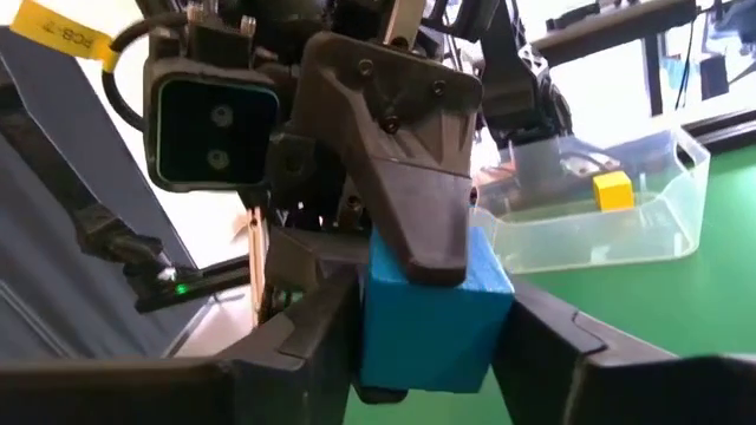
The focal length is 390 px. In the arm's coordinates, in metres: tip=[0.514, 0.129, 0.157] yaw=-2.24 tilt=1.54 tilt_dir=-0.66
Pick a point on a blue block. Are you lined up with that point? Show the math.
Blue block: pixel (431, 328)
Going straight down, the gripper lands at: (422, 279)
Offset right in the picture ≈ 0.001 m
Offset up in the picture ≈ -0.027 m
Picture right, in the arm's axes = (cos(yaw), sin(yaw)) = (cos(-2.24), sin(-2.24)) = (-0.620, -0.784)
Picture up, in the arm's axes = (-sin(yaw), cos(yaw)) = (0.784, -0.620)
Move = offset right * picture right + offset up * picture up = 0.001 * (-0.620, -0.784) + (-0.027) * (0.784, -0.620) = (-0.022, 0.016) m
New position = tip + move = (0.514, 0.129) + (-0.022, 0.016) = (0.492, 0.145) m
Distance to move = sqrt((-0.022)^2 + 0.016^2) = 0.027 m
Lined up (within 0.02 m)? 0.027 >= 0.02, so no
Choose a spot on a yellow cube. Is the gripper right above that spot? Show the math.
Yellow cube: pixel (612, 184)
Going straight down, the gripper lands at: (422, 279)
Offset right in the picture ≈ 0.189 m
Offset up in the picture ≈ 0.280 m
Picture right, in the arm's axes = (cos(yaw), sin(yaw)) = (cos(-2.24), sin(-2.24)) = (-0.620, -0.784)
Picture up, in the arm's axes = (-sin(yaw), cos(yaw)) = (0.784, -0.620)
Move = offset right * picture right + offset up * picture up = 0.189 * (-0.620, -0.784) + 0.280 * (0.784, -0.620) = (0.102, -0.322) m
New position = tip + move = (0.514, 0.129) + (0.102, -0.322) = (0.616, -0.193) m
Distance to move = sqrt(0.102^2 + (-0.322)^2) = 0.338 m
Lined up (within 0.02 m)? 0.338 >= 0.02, so no
